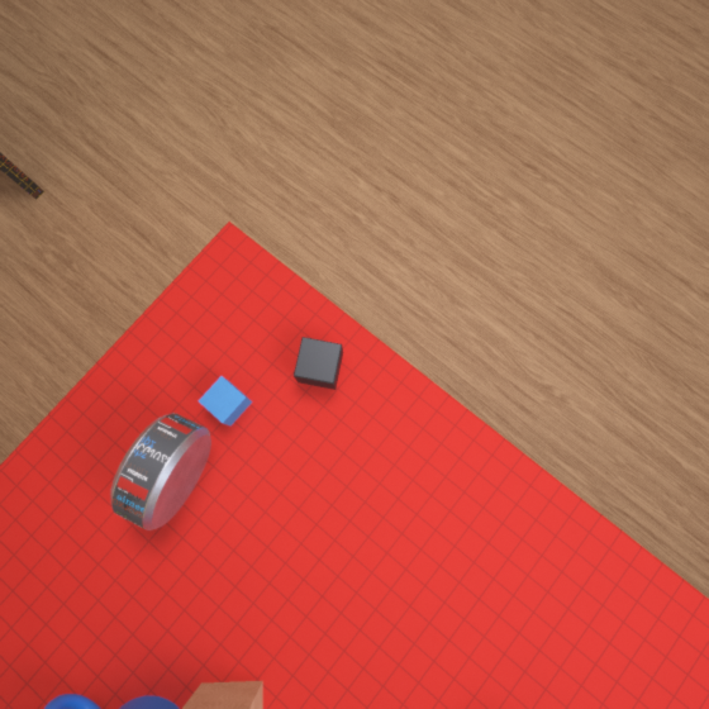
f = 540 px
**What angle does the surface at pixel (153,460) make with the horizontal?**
about 13 deg

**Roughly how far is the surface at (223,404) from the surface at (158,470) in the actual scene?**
about 83 mm

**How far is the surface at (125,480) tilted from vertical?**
about 75 deg

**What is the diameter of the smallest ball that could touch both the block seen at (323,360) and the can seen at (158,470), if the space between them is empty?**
about 79 mm

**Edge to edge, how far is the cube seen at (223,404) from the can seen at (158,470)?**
about 12 mm

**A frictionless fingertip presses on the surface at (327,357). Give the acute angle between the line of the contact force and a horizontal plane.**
about 90 deg

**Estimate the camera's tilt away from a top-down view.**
about 12 deg

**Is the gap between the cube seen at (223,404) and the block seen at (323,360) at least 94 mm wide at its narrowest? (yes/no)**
no

